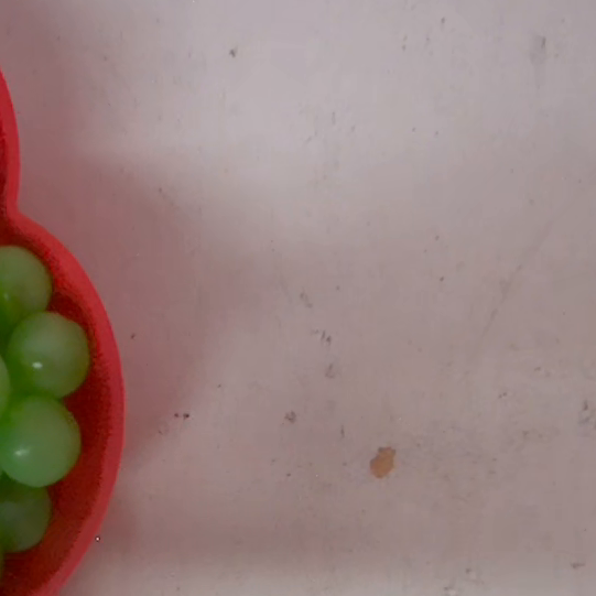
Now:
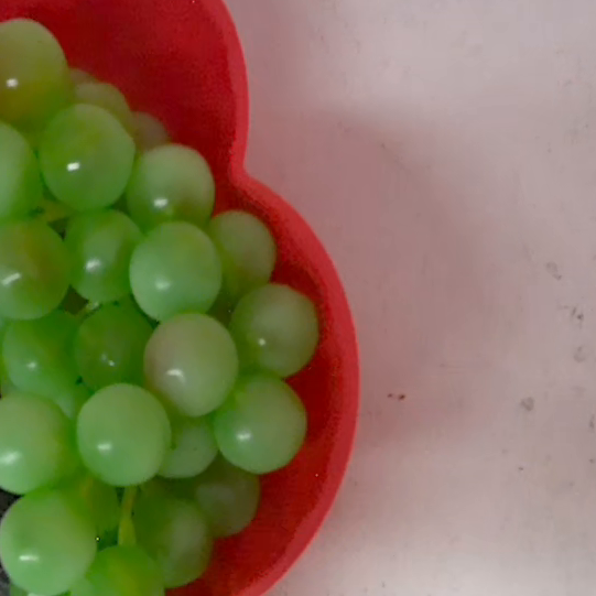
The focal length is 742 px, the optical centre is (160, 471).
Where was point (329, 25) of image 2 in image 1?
[110, 82]
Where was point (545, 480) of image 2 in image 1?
[310, 483]
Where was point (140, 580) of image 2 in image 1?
out of view
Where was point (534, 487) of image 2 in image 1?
[301, 490]
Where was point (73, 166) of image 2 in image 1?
out of view
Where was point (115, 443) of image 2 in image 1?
out of view
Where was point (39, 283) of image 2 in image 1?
out of view
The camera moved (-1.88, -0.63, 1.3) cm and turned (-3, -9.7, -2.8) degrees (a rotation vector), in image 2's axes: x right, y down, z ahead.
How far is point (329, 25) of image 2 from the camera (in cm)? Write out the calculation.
In image 1: (110, 82)
Lens distortion: small, but non-square pixels can throw off triangulation
Depth by eye ~ 20.4 cm
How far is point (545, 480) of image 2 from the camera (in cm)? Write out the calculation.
In image 1: (310, 483)
Lens distortion: small
Without the rotation = (310, 483) rotated by (3, 9.7, 2.8) degrees = (447, 455)
Disparity in x = 447 - 545 = -98 px
Pixels from centre = 447 - 160 = 287 px
Depth = (focal length * move right - pixels from centre * move ahead) / disparity = (742 * (-1.88) - 287 * 1.3) / (-98) = (-1394.96 - 373.1) / (-98) = -1768.06 / (-98) = 18.0 cm
